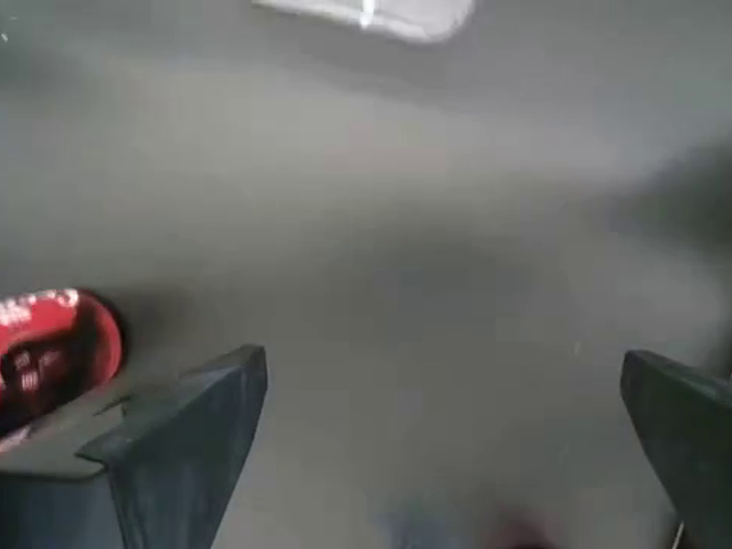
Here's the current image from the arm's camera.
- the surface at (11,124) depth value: 0.311 meters
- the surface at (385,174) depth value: 0.292 meters
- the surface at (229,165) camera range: 0.300 meters
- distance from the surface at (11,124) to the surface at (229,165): 0.135 meters
